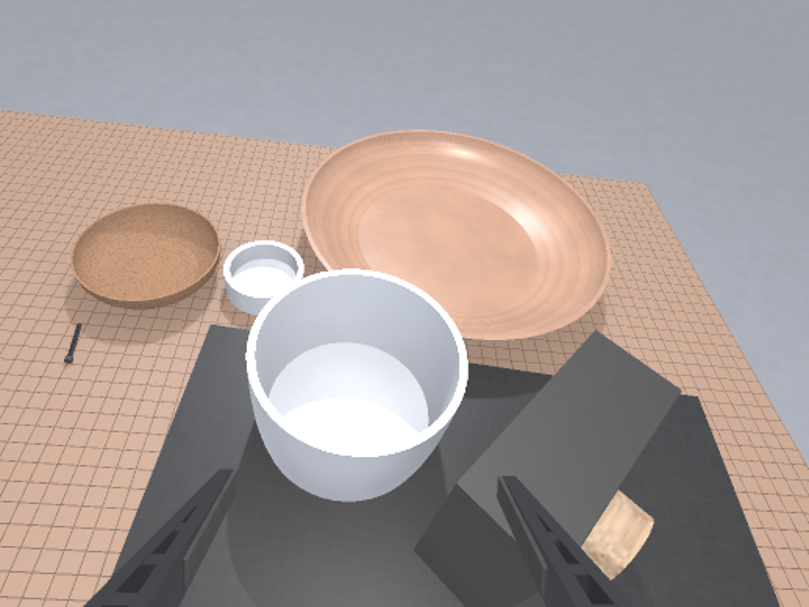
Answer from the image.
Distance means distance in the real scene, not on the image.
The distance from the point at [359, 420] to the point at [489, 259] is 175 mm.
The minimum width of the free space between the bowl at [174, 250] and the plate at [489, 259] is 57 mm.
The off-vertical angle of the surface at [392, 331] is 4°.
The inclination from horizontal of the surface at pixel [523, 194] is 28°.
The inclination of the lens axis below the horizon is 49°.
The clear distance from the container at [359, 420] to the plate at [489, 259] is 3 mm.
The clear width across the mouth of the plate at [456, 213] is 226 mm.
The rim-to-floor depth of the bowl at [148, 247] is 22 mm.
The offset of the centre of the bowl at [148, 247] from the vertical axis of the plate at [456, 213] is 219 mm.
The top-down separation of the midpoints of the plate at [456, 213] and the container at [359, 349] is 172 mm.
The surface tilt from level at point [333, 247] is 30°.
